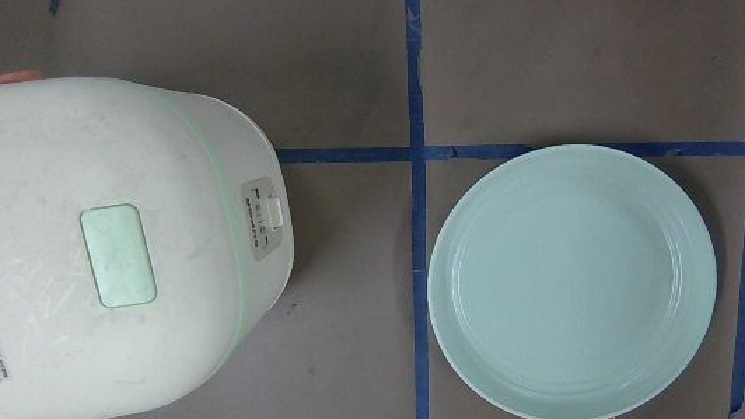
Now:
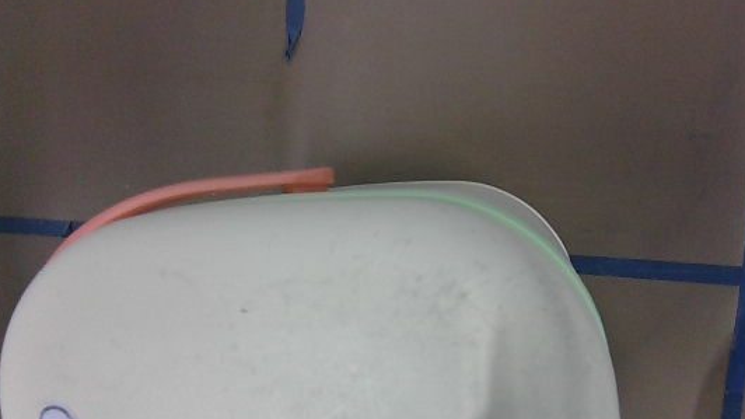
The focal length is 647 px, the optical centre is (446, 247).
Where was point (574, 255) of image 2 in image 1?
[288, 148]
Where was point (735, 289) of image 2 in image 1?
[408, 163]
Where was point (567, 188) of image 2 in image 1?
[279, 99]
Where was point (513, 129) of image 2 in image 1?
[233, 57]
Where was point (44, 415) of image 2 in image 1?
out of view
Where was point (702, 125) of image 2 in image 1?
[367, 45]
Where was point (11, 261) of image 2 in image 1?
out of view
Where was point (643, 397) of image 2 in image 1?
[356, 251]
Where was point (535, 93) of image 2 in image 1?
[246, 28]
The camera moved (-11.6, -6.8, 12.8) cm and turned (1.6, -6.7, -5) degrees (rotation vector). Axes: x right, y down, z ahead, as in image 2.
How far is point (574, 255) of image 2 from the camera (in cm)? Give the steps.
Match in image 1: (288, 148)
Lens distortion: small
With the camera's turn undone = (288, 148) rotated by (-1.6, 6.7, 5) degrees = (375, 158)
Disparity in x = 375 - 574 = -199 px
Pixels from centre = 375 - 446 = -71 px
Depth = (focal length * move right - pixels from centre * move ahead) / disparity = (647 * (-11.6) - (-71) * 12.8) / (-199) = (-7505.2 - (-908.8)) / (-199) = -6596.4 / (-199) = 33.1 cm
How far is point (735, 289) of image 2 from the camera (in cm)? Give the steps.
Match in image 1: (408, 163)
Lens distortion: small
With the camera's turn undone = (408, 163) rotated by (-1.6, 6.7, 5) degrees = (490, 182)
Disparity in x = 490 - 735 = -245 px
Pixels from centre = 490 - 446 = 44 px
Depth = (focal length * move right - pixels from centre * move ahead) / disparity = (647 * (-11.6) - 44 * 12.8) / (-245) = (-7505.2 - 563.2) / (-245) = -8068.4 / (-245) = 32.9 cm
